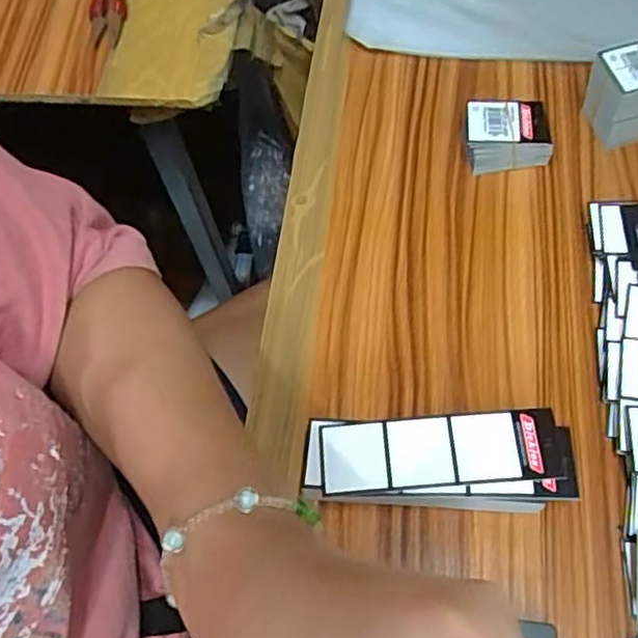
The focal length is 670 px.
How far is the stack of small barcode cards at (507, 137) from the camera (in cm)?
44.1
